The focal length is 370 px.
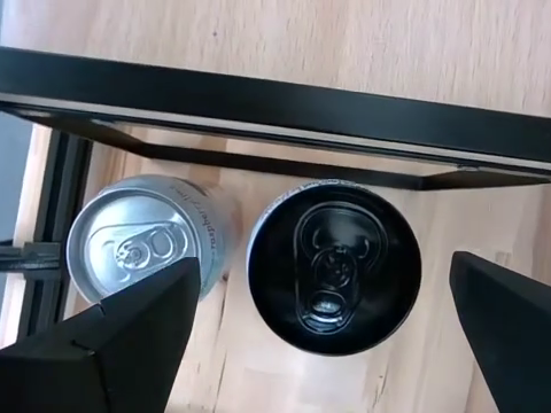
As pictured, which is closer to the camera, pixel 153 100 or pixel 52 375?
pixel 52 375

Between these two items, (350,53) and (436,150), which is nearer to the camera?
(436,150)

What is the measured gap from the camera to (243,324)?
0.27 meters

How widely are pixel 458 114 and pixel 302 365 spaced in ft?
0.76

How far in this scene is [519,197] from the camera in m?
0.27

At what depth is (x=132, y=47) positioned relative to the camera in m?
0.27

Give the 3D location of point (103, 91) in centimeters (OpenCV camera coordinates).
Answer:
(-4.1, -2.8, 9.0)

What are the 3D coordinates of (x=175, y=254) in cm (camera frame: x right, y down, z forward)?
(-4.0, 1.9, 14.9)

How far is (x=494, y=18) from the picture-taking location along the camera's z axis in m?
0.26

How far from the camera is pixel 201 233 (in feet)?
0.49

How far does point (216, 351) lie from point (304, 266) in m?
0.19

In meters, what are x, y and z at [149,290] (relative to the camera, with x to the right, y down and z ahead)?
(-0.027, 0.018, 0.081)

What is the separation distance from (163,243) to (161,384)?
0.07m

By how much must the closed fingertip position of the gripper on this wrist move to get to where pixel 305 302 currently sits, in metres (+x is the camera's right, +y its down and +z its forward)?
(-0.003, 0.010, 0.005)

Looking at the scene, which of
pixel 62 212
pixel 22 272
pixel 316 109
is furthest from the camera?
pixel 62 212

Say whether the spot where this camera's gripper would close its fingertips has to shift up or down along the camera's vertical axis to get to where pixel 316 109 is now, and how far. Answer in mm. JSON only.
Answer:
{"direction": "up", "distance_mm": 43}

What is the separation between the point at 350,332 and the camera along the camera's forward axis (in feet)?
0.37

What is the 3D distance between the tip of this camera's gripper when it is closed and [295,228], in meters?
0.02

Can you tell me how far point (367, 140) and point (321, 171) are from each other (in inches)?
6.81

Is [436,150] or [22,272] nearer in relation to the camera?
[436,150]

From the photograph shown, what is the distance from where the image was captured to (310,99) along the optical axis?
0.291 feet

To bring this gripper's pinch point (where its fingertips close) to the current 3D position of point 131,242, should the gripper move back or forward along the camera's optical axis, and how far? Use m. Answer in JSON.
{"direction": "forward", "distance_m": 0.038}

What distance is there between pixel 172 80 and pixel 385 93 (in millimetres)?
209

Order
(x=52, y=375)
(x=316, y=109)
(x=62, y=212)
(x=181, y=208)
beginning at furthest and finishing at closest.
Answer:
(x=62, y=212)
(x=181, y=208)
(x=316, y=109)
(x=52, y=375)

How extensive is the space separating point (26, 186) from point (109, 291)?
0.567ft

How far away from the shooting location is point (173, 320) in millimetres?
88

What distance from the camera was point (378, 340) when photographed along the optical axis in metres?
0.11
